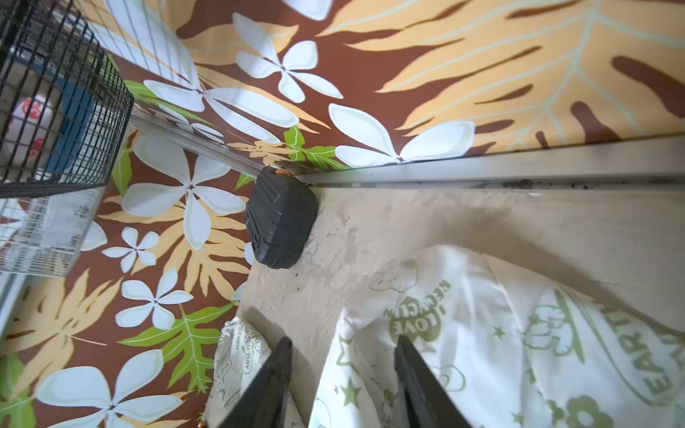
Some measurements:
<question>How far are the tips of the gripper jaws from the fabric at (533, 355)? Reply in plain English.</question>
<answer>Measured from the fingertips, the fabric at (533, 355) is 4.8 inches away.</answer>
